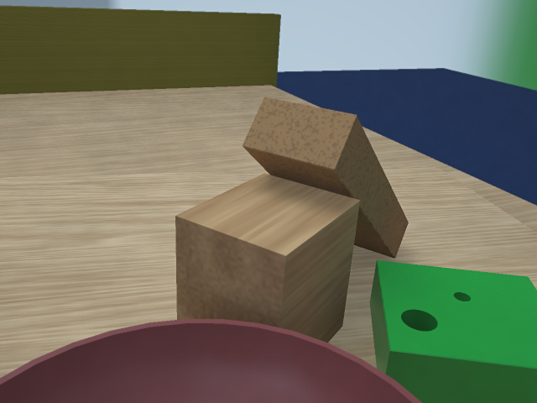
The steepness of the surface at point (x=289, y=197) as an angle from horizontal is 0 deg.
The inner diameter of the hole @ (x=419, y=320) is 18 mm.
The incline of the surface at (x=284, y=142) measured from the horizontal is 51 deg.
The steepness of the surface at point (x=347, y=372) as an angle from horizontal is 75 deg.
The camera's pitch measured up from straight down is 67 deg.
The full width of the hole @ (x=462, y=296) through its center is 9 mm.
